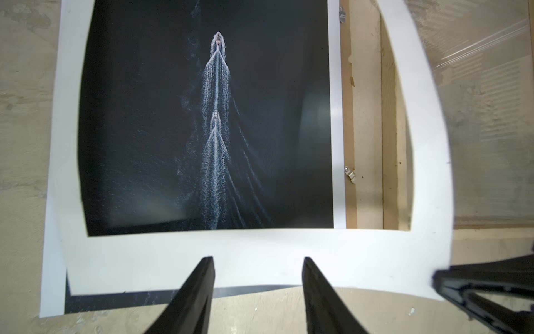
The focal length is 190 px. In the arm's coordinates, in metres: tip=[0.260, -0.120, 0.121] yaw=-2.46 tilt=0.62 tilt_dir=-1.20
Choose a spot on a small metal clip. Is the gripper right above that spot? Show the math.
Small metal clip: pixel (349, 172)
Where the gripper would land: (233, 226)
Offset right in the picture ≈ 0.142 m
Offset up in the picture ≈ 0.054 m
Picture right, in the arm's axes = (cos(yaw), sin(yaw)) = (cos(-2.46), sin(-2.46)) = (-0.777, -0.630)
Picture up, in the arm's axes = (-sin(yaw), cos(yaw)) = (0.630, -0.777)
Move = offset right × picture right + offset up × picture up = 0.142 × (-0.777, -0.630) + 0.054 × (0.630, -0.777) = (-0.076, -0.131) m
Goal = tip + move = (0.260, -0.120) + (-0.076, -0.131) = (0.184, -0.251) m
Length of the move = √((-0.076)² + (-0.131)²) = 0.151 m
Lined up (within 0.02 m)? 0.151 ≥ 0.02, so no
